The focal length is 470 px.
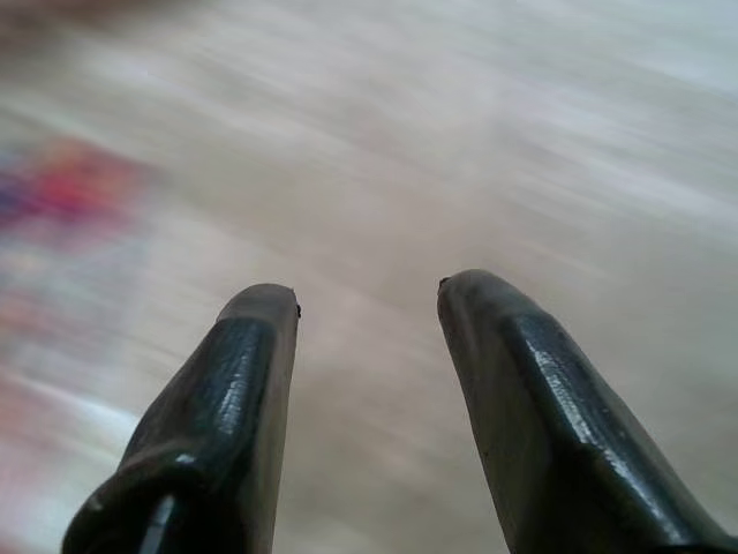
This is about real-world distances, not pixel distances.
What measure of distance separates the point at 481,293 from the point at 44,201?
0.202 meters

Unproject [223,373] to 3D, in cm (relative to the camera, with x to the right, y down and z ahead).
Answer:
(-1.9, 1.3, 6.1)

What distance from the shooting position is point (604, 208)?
16.8cm

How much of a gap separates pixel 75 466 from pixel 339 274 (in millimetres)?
105

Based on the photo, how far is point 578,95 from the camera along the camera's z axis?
7.65 inches

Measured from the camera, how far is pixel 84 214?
0.646ft

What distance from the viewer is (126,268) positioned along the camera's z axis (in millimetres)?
182

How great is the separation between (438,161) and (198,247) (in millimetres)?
103

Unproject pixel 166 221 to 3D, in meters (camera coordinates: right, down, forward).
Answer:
(-0.083, -0.023, 0.193)

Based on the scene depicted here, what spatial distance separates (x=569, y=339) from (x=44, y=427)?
0.167 meters

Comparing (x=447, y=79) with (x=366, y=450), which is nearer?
(x=366, y=450)

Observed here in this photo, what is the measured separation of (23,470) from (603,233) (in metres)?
0.209

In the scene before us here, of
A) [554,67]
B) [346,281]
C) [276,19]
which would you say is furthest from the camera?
[276,19]

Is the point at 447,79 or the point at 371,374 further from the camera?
the point at 447,79

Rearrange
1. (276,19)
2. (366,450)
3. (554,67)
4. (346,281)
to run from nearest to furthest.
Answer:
(366,450) < (346,281) < (554,67) < (276,19)

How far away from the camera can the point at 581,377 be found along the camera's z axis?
0.198 ft

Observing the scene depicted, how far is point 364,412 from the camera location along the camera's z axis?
5.28 inches

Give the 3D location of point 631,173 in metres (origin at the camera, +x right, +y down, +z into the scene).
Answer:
(0.100, -0.039, 0.173)

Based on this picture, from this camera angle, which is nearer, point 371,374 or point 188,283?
point 371,374

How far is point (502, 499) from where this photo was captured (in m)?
0.072

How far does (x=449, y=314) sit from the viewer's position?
0.098 m

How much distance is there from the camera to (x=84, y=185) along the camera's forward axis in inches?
8.04

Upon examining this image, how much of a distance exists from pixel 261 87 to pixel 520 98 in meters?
0.122
